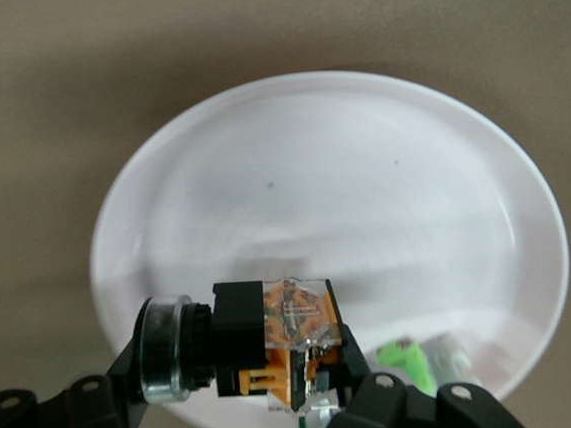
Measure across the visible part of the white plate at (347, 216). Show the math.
Physical size ≈ 16.8 cm
Edge pixels: (108, 196), (567, 251)
Apparent size = √((567 − 108)² + (251 − 196)²) = 462 px
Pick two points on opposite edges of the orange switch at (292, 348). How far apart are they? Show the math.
Physical size ≈ 4.5 cm
Edge pixels: (274, 409), (314, 280)
Apparent size = √((314 − 274)² + (409 − 280)²) = 135 px
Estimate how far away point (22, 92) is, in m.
0.151
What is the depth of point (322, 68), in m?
0.140
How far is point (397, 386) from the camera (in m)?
0.107
